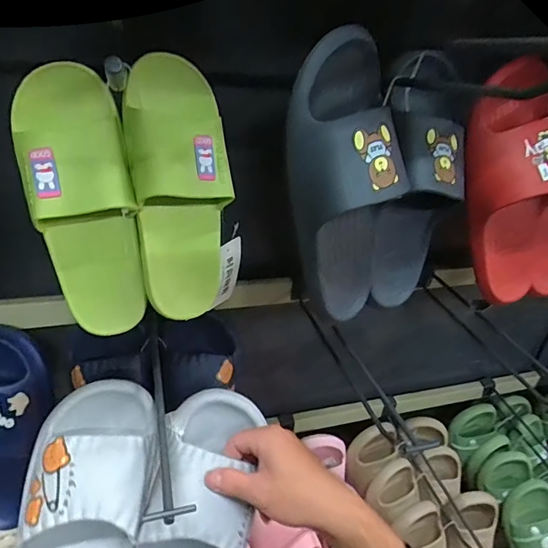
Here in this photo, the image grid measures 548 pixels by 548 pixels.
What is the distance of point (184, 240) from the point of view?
42.2 cm

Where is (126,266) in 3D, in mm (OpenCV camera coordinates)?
(-139, -7, 408)

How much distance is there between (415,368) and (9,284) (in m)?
0.983

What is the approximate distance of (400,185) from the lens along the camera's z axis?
1.356 ft

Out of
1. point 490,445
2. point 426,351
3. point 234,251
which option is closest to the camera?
point 234,251

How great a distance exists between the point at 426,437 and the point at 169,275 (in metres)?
0.755

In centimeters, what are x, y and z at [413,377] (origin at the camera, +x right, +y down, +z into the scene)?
(38.9, 28.7, 121.1)

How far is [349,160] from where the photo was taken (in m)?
0.382

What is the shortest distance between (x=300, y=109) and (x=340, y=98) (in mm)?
62

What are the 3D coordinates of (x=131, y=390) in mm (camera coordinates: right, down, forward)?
(-157, 128, 478)

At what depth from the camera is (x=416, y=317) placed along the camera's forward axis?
1095mm

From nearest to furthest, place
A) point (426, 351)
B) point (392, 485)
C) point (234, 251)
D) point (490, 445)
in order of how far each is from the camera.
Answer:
point (234, 251) < point (392, 485) < point (490, 445) < point (426, 351)

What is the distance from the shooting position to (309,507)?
1.250 ft

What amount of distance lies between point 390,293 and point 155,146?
321 millimetres

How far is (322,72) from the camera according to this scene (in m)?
0.382

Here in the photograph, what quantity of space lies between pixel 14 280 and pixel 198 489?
43.4cm

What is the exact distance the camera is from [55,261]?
39.1cm

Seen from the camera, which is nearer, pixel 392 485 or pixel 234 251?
pixel 234 251

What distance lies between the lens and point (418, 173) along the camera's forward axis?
434mm

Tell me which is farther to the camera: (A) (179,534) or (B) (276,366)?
(B) (276,366)

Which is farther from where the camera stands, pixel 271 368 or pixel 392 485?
pixel 271 368

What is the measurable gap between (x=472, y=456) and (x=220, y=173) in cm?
98.5

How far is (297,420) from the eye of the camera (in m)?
0.892
